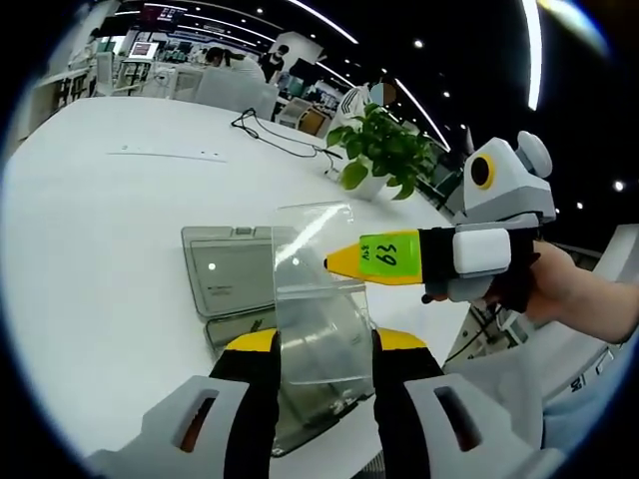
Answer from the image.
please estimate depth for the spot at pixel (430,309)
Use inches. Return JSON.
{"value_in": 15.4}
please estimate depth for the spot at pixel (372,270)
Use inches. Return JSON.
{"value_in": 3.9}
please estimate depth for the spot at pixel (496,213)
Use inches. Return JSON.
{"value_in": 4.5}
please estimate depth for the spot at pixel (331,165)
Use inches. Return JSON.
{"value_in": 30.4}
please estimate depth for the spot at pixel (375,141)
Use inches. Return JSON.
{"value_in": 21.7}
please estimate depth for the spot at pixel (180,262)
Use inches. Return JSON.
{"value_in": 7.7}
